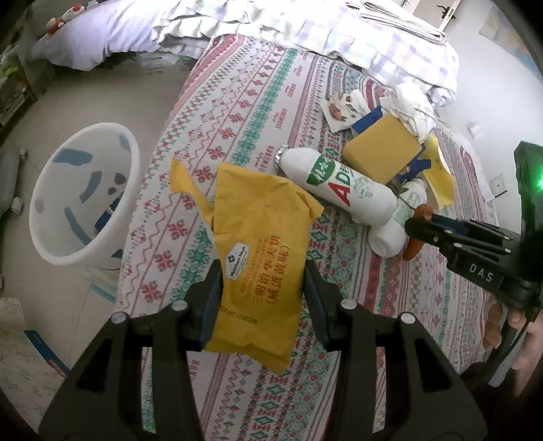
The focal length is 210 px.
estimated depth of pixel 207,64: 258 mm
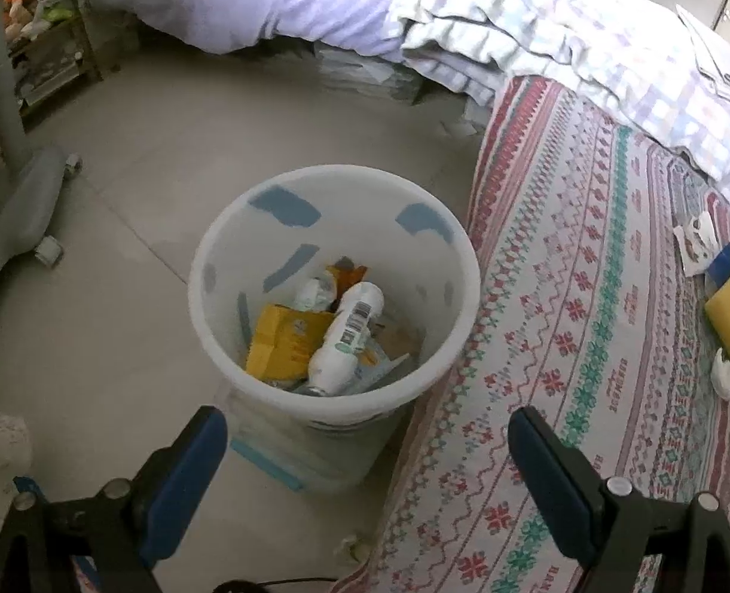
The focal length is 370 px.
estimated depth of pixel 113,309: 518 mm
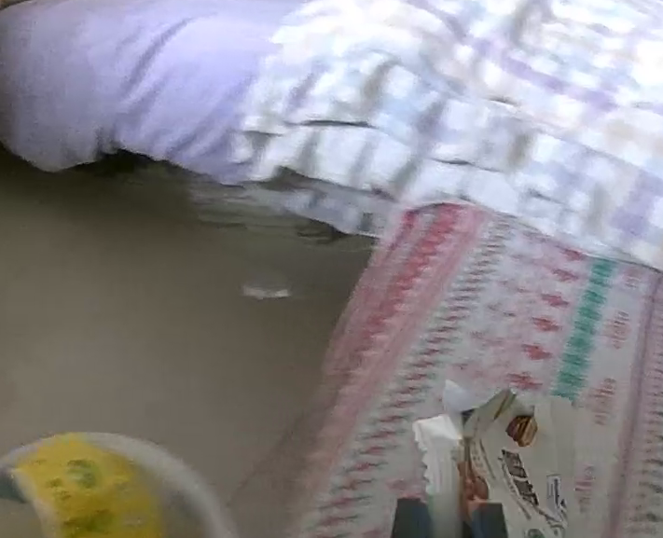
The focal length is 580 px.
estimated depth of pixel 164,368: 733 mm
